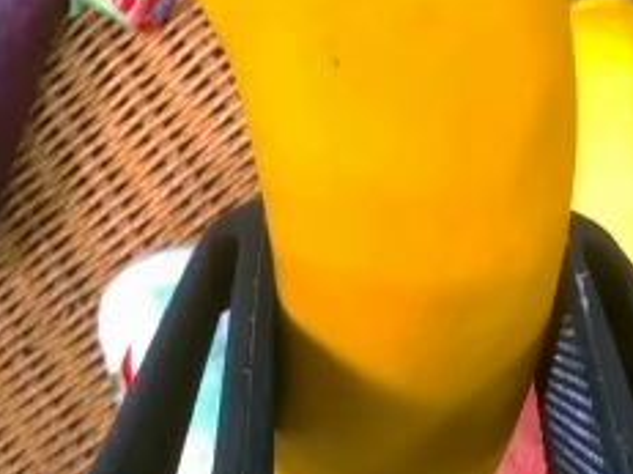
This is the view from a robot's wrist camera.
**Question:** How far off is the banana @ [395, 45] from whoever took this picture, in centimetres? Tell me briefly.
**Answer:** Estimated at 7.9cm.

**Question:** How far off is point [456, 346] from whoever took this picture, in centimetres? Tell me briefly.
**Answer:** Estimated at 10.0cm.

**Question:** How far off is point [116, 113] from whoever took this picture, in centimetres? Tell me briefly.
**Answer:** Estimated at 30.7cm.

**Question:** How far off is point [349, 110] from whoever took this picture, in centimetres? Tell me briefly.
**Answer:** Estimated at 8.3cm.

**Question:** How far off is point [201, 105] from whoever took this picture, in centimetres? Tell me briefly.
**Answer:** Estimated at 29.8cm.

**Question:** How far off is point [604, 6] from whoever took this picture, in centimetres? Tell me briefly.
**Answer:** Estimated at 20.7cm.

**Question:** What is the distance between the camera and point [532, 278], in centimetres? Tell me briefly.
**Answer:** I'd estimate 9.8cm.

